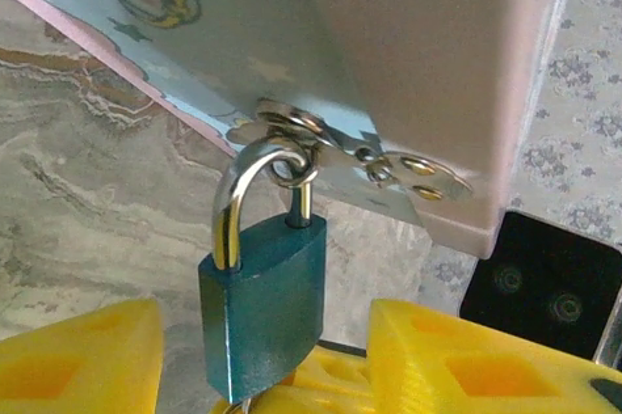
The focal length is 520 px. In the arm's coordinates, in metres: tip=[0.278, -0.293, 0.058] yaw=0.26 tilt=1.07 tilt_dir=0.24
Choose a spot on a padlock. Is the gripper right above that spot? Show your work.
Padlock: at (260, 278)
Where the gripper would land: (89, 251)
Offset right in the picture ~ -0.003 m
Offset up in the picture ~ 0.015 m, after correcting for the viewing angle (in raw pixels, the point is below the landing spot)
Picture right, in the arm's axes = (cos(yaw), sin(yaw)) = (cos(0.26), sin(0.26)) = (0.966, 0.257)
Picture up, in the arm's axes = (-sin(yaw), cos(yaw)) = (-0.257, 0.966)
Move = offset right * picture right + offset up * picture up = -0.003 * (0.966, 0.257) + 0.015 * (-0.257, 0.966) = (-0.007, 0.014) m
Goal = tip + move = (0.278, -0.293) + (-0.007, 0.014) = (0.271, -0.279) m
Length of the move = sqrt((-0.007)**2 + 0.014**2) = 0.016 m
Lined up (within 0.02 m)? 0.016 < 0.02, so yes
